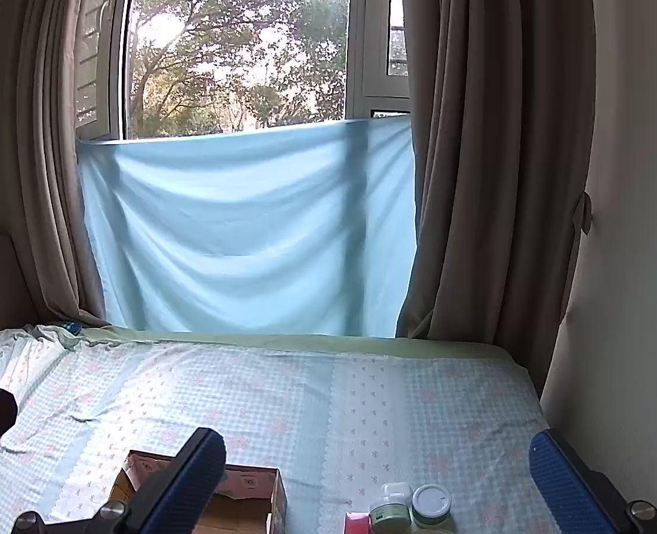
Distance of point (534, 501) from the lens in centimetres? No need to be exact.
Close to 49 cm.
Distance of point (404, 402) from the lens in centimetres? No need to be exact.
Close to 79 cm.
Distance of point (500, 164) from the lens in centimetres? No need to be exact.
Close to 82 cm.
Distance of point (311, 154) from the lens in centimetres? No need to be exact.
Close to 110 cm.
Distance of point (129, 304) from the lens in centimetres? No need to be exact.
Close to 139 cm.
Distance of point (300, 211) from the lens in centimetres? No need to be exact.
Close to 116 cm.
